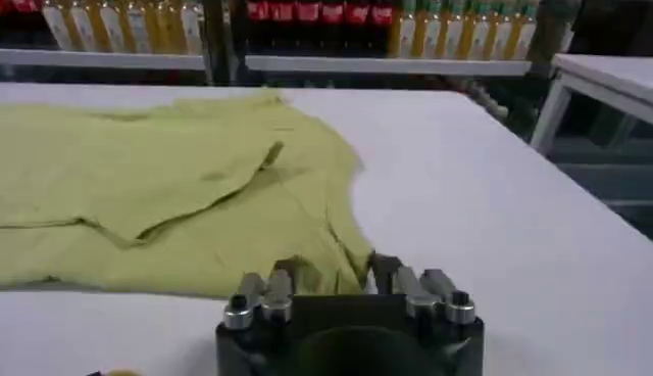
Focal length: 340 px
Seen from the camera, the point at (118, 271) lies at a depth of 22.3 centimeters.
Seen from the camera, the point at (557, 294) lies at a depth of 23.0 centimeters.
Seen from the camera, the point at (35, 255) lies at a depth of 23.0 centimeters.
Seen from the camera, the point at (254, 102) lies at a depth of 48.8 centimeters.
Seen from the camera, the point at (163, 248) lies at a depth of 24.3 centimeters.
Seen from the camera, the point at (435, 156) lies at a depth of 38.9 centimeters.
